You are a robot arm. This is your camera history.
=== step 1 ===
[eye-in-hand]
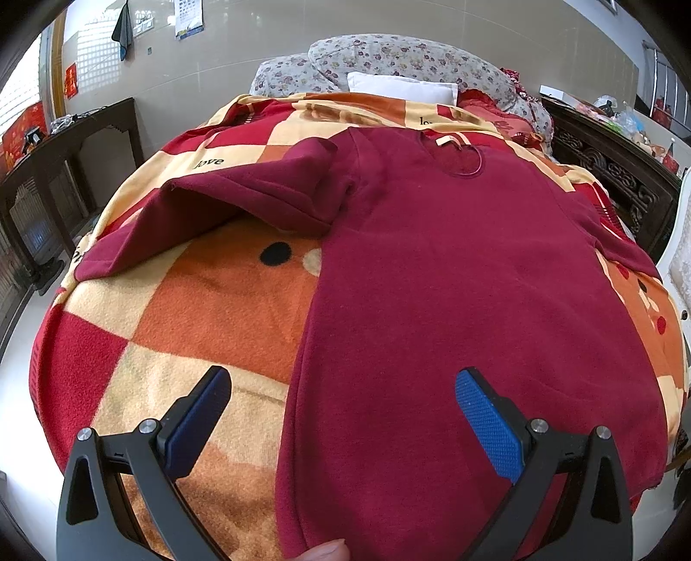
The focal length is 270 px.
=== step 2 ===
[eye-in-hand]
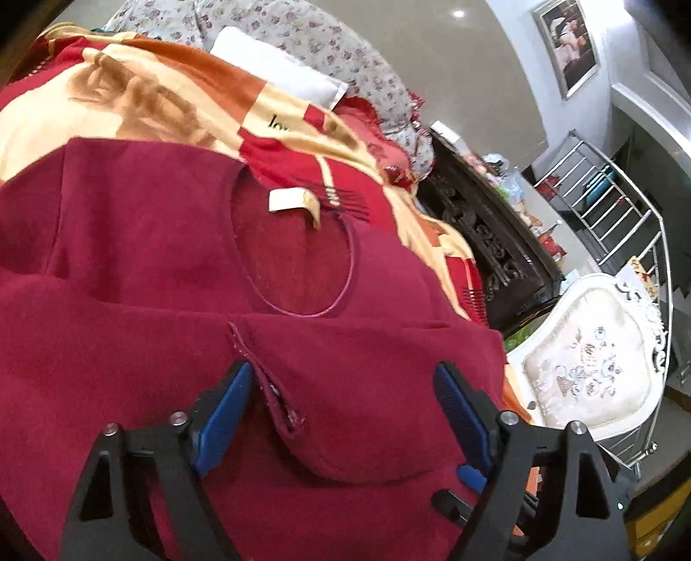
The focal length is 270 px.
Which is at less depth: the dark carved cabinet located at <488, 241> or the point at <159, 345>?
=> the point at <159, 345>
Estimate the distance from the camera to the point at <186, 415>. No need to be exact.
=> 3 inches
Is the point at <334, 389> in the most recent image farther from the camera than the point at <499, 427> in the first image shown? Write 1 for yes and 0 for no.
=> 1
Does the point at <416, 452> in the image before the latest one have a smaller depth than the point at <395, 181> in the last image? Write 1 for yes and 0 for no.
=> 1
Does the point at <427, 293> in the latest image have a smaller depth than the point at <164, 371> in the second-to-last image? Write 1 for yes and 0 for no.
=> 0
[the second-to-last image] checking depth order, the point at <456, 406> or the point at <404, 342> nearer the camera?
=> the point at <456, 406>
